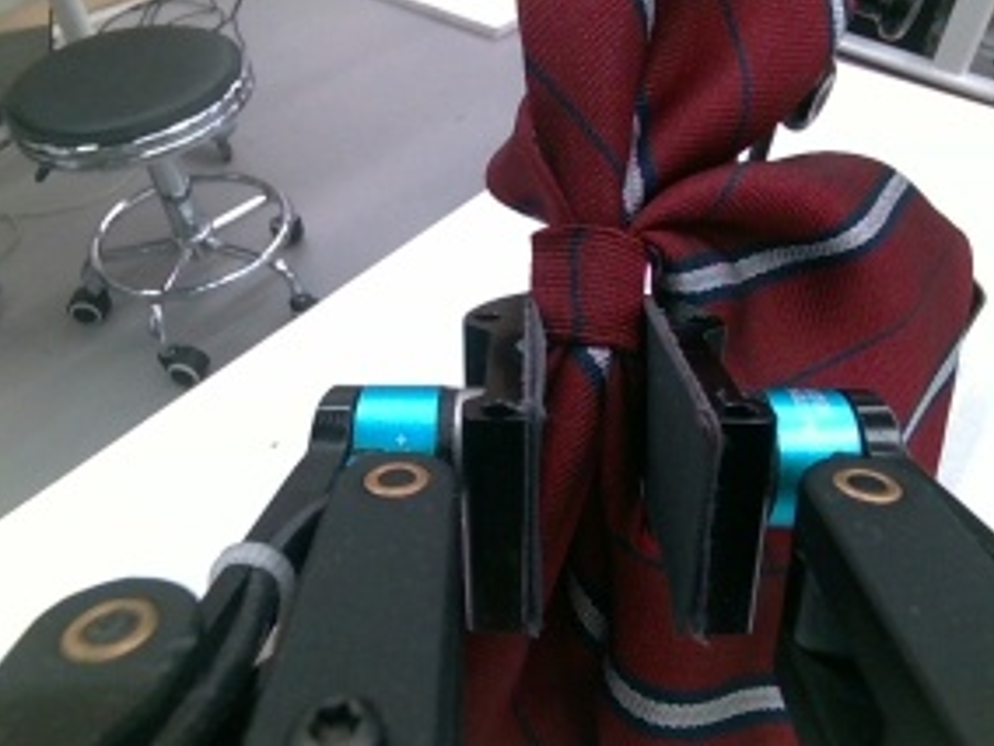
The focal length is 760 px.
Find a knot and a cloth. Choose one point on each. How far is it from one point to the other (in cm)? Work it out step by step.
Knot: at (589, 264), depth: about 9.6 cm
Cloth: at (680, 1), depth: about 9.6 cm
Gap in the image plane: about 3.5 cm
Depth gap = 9.6 - 9.6 = 0.0 cm
Total distance = sqrt(gap in the image plane^2 + depth gap^2) = sqrt(3.5^2 + 0.0^2) = 3.5 cm
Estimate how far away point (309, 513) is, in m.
0.075
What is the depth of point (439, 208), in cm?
147.9
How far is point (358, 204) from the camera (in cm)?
149.7
